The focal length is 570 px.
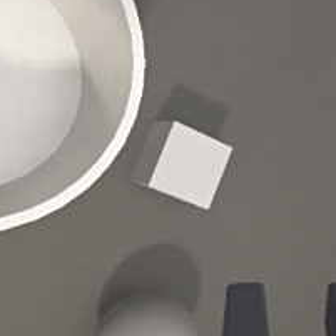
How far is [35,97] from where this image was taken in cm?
22.8

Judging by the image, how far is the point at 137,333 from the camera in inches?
8.36

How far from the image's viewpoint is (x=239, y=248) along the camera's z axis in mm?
265

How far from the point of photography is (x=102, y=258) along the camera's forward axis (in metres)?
0.245

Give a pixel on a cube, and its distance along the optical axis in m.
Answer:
[181, 162], 0.224 m

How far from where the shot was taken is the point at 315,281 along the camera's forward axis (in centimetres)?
28.0

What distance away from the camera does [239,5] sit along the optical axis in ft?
0.841
